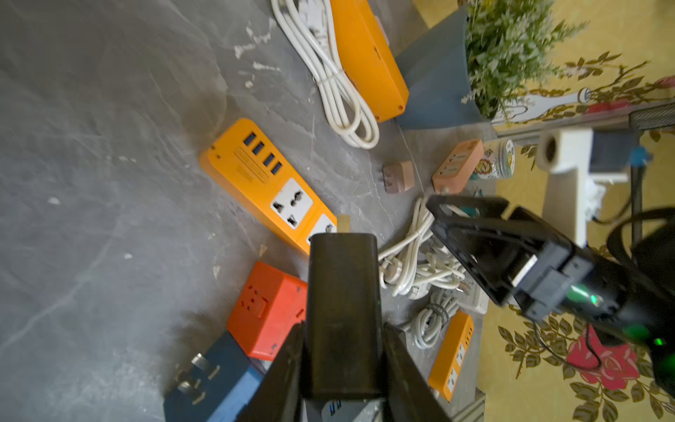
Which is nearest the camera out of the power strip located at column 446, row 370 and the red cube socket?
The red cube socket.

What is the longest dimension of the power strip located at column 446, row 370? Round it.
I'd put the power strip located at column 446, row 370 at 16 cm.

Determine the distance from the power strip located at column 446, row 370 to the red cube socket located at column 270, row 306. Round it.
Looks like 44 cm.

